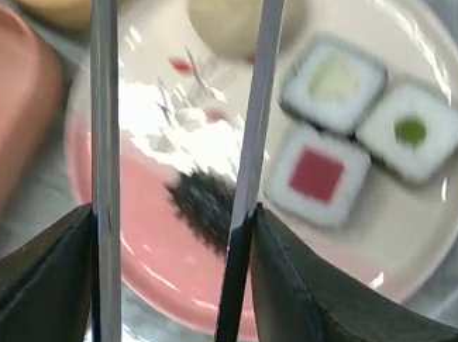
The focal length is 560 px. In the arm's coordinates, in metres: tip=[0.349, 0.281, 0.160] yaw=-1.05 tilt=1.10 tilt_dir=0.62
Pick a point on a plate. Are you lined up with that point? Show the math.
Plate: at (400, 231)
Going straight down, the gripper lands at: (241, 243)
Gap right in the picture ~ 0.079 m
Gap up in the picture ~ 0.004 m
Picture right, in the arm's axes = (cos(yaw), sin(yaw)) = (cos(-1.05), sin(-1.05)) = (0.498, -0.867)
Picture up, in the arm's axes = (-sin(yaw), cos(yaw)) = (0.867, 0.498)
Move = gap right * picture right + gap up * picture up = 0.079 * (0.498, -0.867) + 0.004 * (0.867, 0.498) = (0.043, -0.067) m
Target = tip + move = (0.349, 0.281) + (0.043, -0.067) = (0.392, 0.214) m
Length of the move = sqrt(0.043**2 + (-0.067)**2) = 0.080 m
Lined up (within 0.02 m)? 0.080 >= 0.02, so no
